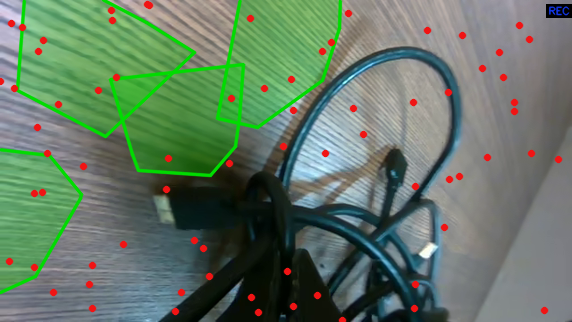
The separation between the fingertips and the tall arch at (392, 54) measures 11.7 cm.
